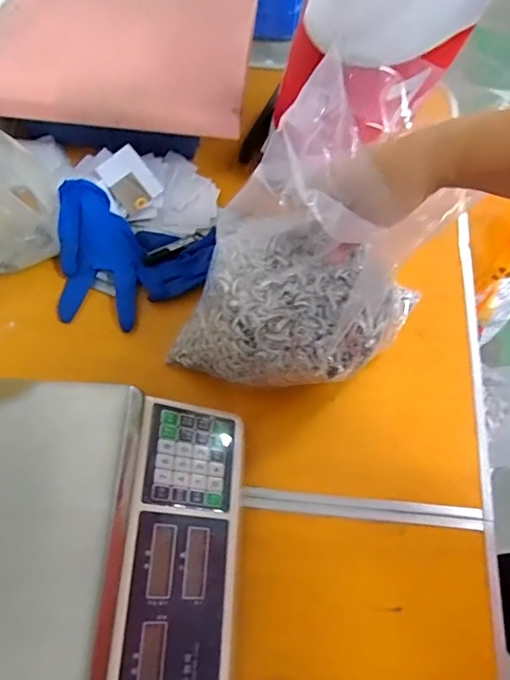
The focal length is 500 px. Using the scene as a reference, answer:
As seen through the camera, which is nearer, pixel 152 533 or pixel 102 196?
pixel 152 533

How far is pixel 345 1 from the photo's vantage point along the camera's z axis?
1.363 feet

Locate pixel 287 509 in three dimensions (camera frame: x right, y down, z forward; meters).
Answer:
(0.031, 0.166, 0.477)

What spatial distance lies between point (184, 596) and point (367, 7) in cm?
50.2

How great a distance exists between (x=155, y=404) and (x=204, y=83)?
1.291ft

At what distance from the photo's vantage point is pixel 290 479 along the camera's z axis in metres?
0.492

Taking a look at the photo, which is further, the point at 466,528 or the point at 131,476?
the point at 466,528

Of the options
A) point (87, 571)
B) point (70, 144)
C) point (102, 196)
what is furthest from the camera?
point (70, 144)

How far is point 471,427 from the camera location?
513 millimetres

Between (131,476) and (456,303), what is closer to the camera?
(131,476)

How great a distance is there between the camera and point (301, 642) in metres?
0.429

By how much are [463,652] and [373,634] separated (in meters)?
0.078

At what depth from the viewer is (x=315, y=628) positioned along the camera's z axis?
43.3cm

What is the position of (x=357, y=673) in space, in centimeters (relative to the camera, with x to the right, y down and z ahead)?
(8.9, 29.1, 41.9)

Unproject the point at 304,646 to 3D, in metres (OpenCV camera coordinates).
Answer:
(0.044, 0.273, 0.428)

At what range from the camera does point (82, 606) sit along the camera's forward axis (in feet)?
1.176

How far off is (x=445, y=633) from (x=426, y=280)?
36.2 cm

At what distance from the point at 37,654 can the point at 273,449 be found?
0.267m

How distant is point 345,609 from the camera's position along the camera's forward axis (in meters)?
0.442

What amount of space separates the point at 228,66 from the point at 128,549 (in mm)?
547

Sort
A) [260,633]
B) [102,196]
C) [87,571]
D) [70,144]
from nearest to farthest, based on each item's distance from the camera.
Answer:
[87,571], [260,633], [102,196], [70,144]

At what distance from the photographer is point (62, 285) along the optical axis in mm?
581

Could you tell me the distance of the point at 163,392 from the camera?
536mm
